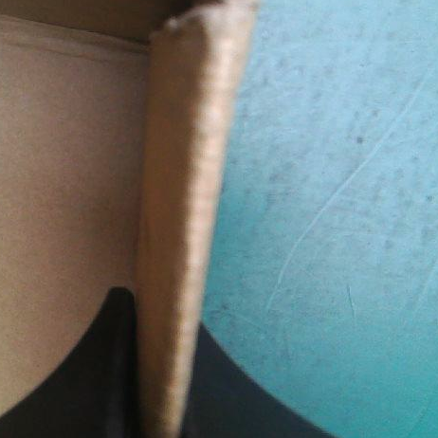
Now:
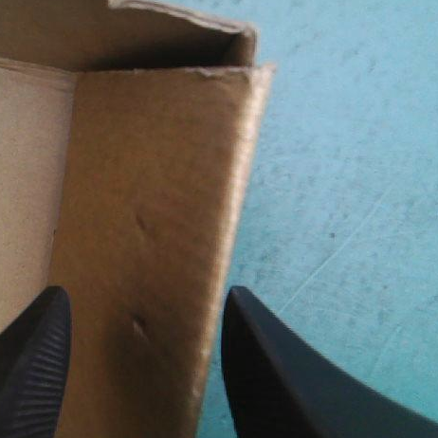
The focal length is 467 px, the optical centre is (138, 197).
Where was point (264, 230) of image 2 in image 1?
[272, 143]
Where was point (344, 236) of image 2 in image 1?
[375, 139]
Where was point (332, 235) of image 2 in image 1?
[359, 140]
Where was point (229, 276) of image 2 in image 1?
[233, 203]
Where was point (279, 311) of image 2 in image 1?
[297, 240]
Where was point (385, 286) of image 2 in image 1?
[429, 197]
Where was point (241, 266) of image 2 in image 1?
[247, 191]
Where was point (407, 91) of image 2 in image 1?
out of view
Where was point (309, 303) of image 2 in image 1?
[334, 227]
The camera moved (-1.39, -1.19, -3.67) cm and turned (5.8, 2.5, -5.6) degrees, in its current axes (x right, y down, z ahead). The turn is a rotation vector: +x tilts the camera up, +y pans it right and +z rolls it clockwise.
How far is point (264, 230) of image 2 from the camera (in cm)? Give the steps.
Same point in image 1: (272, 143)
Lens distortion: small
Corrected for the turn = (272, 143) rotated by (-5.8, -2.5, 5.6) degrees = (252, 203)
Disparity in y = 203 - 230 = -27 px
Pixels from centre = 203 - 197 = 6 px
Depth = (focal length * move down - pixels from centre * move ahead) / disparity = (467 * (-1.19) - 6 * (-3.67)) / (-27) = (-555.73 - (-22.02)) / (-27) = -533.71 / (-27) = 19.8 cm
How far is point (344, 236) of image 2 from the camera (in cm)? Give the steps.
Same point in image 1: (375, 139)
Lens distortion: small
Corrected for the turn = (375, 139) rotated by (-5.8, -2.5, 5.6) degrees = (351, 209)
Disparity in y = 209 - 236 = -27 px
Pixels from centre = 209 - 197 = 12 px
Depth = (focal length * move down - pixels from centre * move ahead) / disparity = (467 * (-1.19) - 12 * (-3.67)) / (-27) = (-555.73 - (-44.04)) / (-27) = -511.69 / (-27) = 19.0 cm
